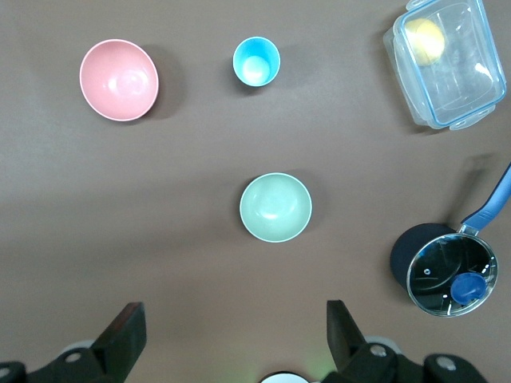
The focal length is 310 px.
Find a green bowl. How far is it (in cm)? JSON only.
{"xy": [275, 207], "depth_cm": 62.9}
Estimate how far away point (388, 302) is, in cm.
67.6
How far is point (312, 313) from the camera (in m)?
0.680
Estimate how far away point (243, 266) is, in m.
0.656
